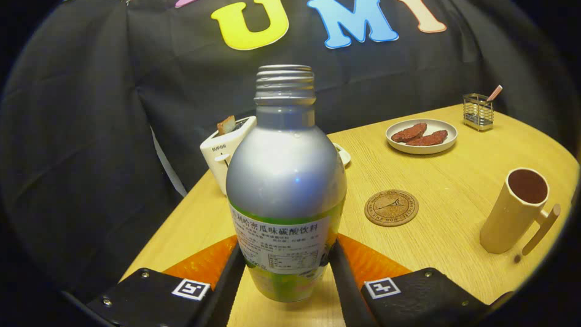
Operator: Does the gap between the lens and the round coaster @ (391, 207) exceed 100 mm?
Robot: Yes.
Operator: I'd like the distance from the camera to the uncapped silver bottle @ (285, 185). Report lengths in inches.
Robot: 3.1 in.
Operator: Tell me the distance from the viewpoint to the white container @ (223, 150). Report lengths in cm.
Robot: 42.6 cm.
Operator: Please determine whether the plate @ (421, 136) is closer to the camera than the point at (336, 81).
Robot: Yes.
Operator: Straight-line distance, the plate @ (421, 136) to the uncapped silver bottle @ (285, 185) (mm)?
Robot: 577 mm.
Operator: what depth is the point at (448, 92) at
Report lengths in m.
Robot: 0.655 m.
